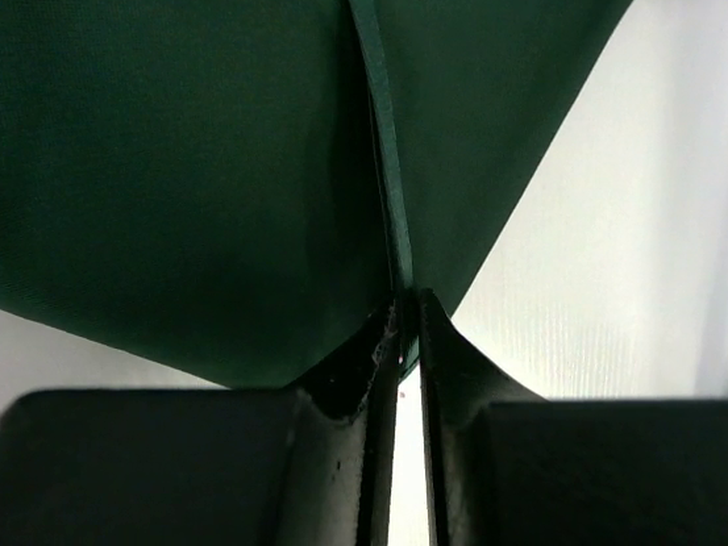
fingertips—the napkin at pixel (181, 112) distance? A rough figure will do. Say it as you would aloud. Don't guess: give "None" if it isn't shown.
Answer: Eight centimetres
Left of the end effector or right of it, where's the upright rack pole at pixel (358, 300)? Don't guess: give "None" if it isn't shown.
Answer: None
